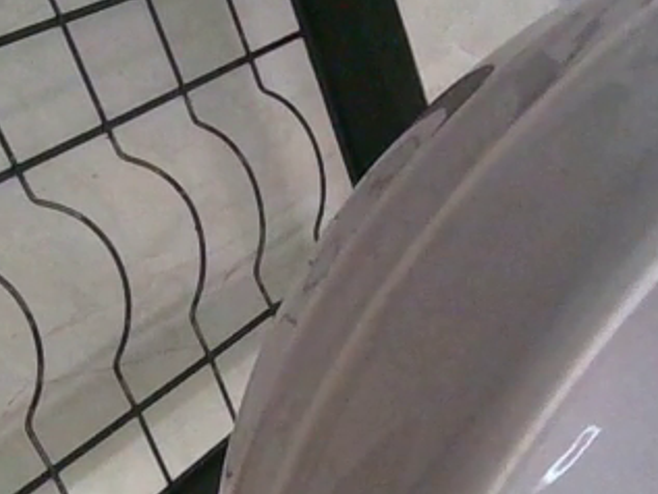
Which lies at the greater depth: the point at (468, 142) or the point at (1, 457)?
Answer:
the point at (1, 457)
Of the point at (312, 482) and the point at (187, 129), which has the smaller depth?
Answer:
the point at (312, 482)
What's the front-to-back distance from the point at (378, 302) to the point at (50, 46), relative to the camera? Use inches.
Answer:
~8.6 in
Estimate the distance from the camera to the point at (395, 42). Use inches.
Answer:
~12.9 in
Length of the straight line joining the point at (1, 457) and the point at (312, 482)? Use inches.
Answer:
~9.4 in
